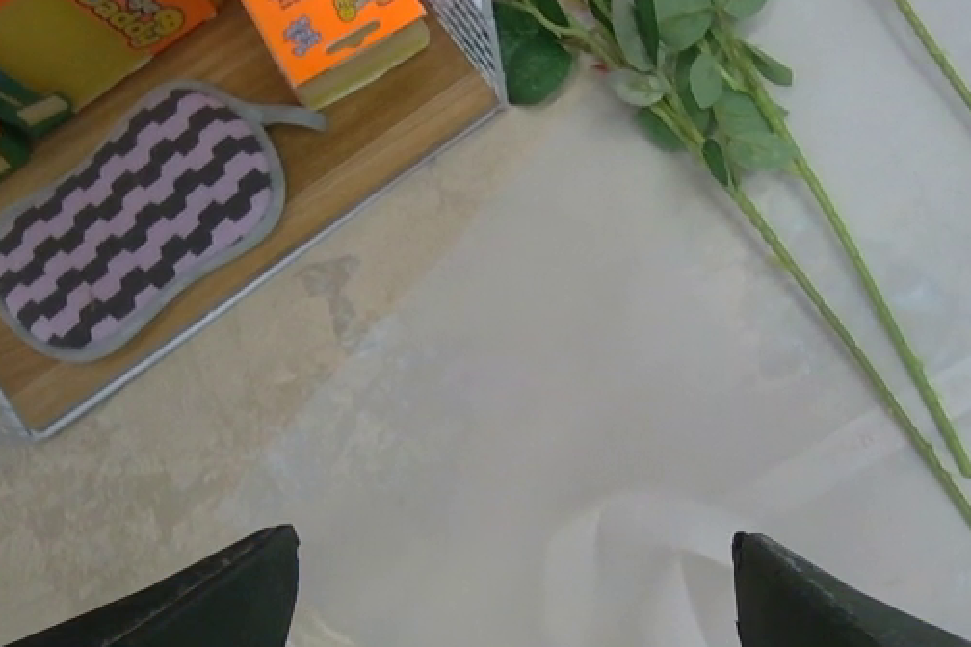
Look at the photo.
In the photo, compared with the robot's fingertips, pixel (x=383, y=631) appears lower.
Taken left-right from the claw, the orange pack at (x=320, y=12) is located 9.6 centimeters to the left.
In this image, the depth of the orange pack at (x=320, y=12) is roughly 33.9 centimeters.
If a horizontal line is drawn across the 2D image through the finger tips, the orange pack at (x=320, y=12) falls above it.
